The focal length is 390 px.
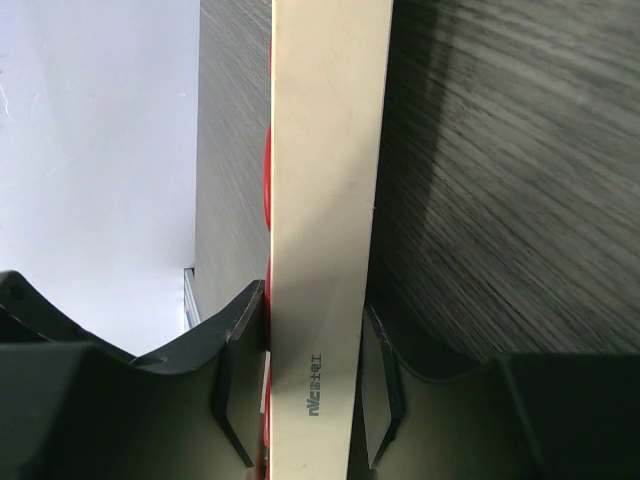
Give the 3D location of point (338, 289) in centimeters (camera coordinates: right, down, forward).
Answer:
(0.5, 1.4, 11.3)

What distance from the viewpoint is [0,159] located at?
399mm

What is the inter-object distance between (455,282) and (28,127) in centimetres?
45.3

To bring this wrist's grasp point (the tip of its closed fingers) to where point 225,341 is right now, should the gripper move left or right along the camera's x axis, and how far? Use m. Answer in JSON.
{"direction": "left", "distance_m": 0.018}

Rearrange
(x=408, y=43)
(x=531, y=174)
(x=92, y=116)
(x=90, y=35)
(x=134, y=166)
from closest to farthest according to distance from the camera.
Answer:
1. (x=531, y=174)
2. (x=408, y=43)
3. (x=90, y=35)
4. (x=92, y=116)
5. (x=134, y=166)

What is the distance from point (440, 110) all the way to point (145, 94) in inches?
15.51

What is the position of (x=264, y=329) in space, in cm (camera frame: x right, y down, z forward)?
(-1.7, 2.7, 11.8)

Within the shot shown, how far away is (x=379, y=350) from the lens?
0.09 meters

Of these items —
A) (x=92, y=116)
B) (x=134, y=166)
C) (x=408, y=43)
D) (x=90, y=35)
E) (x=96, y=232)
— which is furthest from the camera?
(x=96, y=232)

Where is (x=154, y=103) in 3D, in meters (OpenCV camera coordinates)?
(-0.181, -0.147, 0.421)

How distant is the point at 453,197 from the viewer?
0.10 m

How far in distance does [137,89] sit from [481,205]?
0.41 metres

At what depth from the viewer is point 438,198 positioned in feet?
0.36

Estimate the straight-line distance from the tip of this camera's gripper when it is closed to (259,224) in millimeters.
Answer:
117

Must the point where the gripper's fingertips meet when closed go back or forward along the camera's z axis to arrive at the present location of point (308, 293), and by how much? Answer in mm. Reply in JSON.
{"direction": "back", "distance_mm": 37}

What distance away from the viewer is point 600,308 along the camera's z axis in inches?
2.95

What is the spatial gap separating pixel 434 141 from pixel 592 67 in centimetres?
4.2

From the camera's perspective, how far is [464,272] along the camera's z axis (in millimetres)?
105

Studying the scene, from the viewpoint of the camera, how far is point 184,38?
0.39m

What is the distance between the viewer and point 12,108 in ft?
1.23

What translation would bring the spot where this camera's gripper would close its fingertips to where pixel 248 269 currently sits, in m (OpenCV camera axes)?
(-0.051, 0.004, 0.142)

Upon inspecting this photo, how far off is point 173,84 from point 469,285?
410mm

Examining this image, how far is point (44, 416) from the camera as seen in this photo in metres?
0.03

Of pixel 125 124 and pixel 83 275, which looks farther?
pixel 83 275

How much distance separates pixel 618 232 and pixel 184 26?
421 mm

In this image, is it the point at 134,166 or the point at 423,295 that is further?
the point at 134,166
